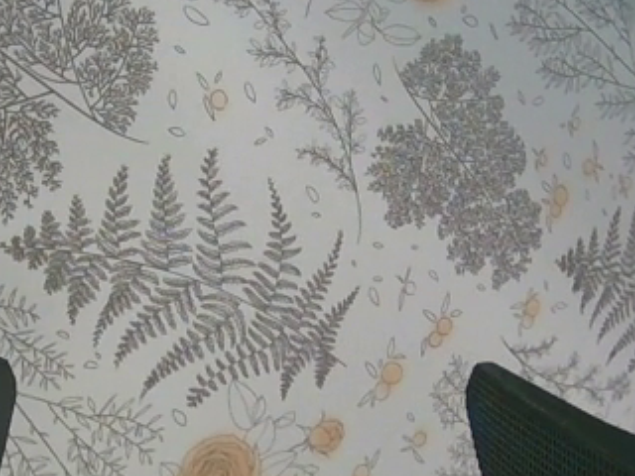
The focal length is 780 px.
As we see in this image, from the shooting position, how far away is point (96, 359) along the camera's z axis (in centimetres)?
29.0

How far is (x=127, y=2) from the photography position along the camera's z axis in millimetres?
278

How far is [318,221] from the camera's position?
0.337 metres

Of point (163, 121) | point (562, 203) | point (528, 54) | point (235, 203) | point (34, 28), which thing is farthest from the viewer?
point (562, 203)

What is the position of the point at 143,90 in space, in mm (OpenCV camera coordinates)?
(-64, -54, 285)

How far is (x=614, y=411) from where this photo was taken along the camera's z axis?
475 millimetres

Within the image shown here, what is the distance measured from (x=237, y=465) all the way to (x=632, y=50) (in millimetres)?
296

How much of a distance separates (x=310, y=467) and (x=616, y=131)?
241mm

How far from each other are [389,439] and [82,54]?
0.749ft

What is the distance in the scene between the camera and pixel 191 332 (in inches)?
12.27

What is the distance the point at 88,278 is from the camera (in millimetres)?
284

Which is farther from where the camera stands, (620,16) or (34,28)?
(620,16)

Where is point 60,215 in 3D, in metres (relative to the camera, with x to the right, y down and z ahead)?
(-0.093, -0.008, 0.275)

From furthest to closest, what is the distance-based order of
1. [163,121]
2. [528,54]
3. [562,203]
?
[562,203], [528,54], [163,121]

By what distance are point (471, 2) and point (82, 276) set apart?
21.3cm

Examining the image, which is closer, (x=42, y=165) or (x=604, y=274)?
(x=42, y=165)

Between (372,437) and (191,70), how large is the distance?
0.192 meters

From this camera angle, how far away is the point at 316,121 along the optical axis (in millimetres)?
329

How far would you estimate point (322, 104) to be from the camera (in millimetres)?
329

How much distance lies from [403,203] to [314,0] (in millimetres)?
98

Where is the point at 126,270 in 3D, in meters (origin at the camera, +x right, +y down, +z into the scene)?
(-0.073, 0.013, 0.292)

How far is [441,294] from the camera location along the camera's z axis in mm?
383

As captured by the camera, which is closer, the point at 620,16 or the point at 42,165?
the point at 42,165
